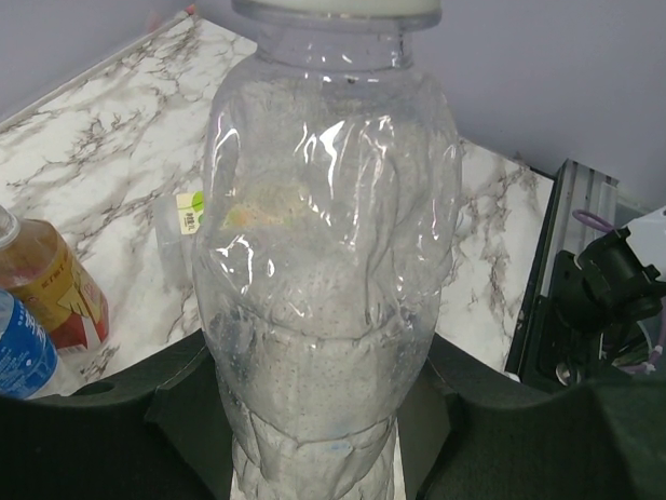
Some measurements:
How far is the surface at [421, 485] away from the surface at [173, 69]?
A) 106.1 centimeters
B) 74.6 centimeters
B)

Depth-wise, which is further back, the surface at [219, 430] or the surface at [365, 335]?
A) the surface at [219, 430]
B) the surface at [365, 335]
A)

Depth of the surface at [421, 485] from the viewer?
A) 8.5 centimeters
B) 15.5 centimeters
A)

